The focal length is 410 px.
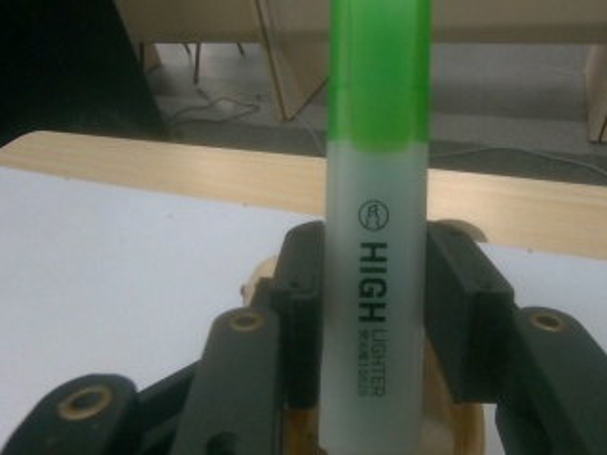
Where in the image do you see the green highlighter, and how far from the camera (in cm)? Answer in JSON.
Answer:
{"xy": [374, 236], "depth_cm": 8.5}

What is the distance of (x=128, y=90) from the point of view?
128.5 cm

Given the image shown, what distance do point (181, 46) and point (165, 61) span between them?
0.207 m

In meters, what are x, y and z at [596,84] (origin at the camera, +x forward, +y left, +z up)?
(1.417, -1.071, 0.525)

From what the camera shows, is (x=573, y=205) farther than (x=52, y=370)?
Yes

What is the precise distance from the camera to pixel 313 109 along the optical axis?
180.8 centimetres

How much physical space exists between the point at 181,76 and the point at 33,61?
1296 millimetres

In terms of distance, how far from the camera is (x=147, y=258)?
0.988ft

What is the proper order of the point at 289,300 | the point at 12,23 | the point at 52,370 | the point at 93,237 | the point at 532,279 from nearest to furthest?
1. the point at 289,300
2. the point at 532,279
3. the point at 52,370
4. the point at 93,237
5. the point at 12,23

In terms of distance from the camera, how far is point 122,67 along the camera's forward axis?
4.093 feet

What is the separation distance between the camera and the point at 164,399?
0.216 feet

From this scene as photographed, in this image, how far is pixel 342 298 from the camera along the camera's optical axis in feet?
0.284

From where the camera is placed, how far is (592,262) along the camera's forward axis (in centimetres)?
22.6

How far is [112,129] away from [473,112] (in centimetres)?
130.8

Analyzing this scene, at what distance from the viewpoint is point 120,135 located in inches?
51.98

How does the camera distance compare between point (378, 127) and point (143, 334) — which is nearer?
point (378, 127)

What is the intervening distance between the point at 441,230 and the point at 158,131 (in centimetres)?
145.7

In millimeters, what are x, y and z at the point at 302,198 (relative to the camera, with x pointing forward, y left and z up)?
(359, 0, 26)
